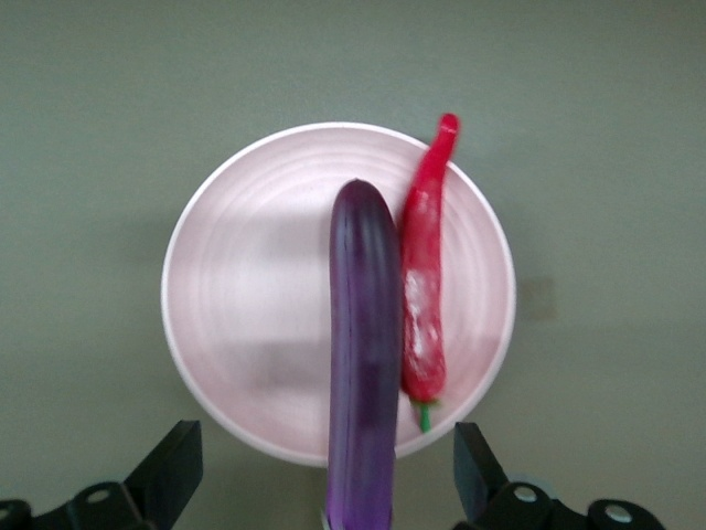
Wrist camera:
To center the eggplant at x=363, y=442 on the tool axis, the gripper moves 0.5 inches right and 0.8 inches down.
To line the gripper up with the plate at x=255, y=286 in its own frame, it must move 1.7 inches up.
Relative to the gripper, the plate at x=255, y=286 is on the left.
Projected onto the approach axis, the distance from the fingertips to the eggplant at x=363, y=442 comes to 1.3 inches.
The camera sees the plate at x=255, y=286 at a depth of 10.1 inches.
